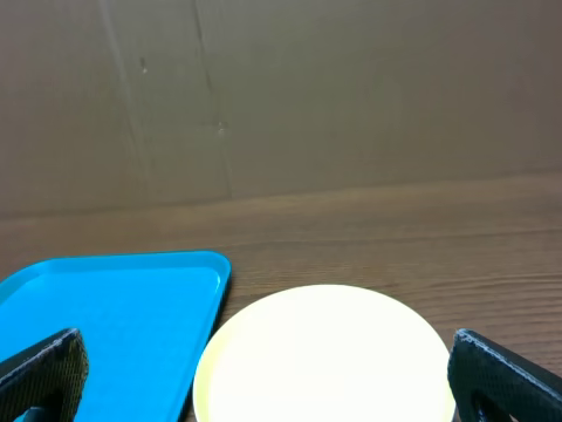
**Suppose you drive the end effector forward by 400 millimeters. Would you still come up short of the turquoise tray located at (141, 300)?**
No

**What left-right shift would put the TCP in line with the turquoise tray? Tell me briefly.**
For the turquoise tray: 143 millimeters to the left.

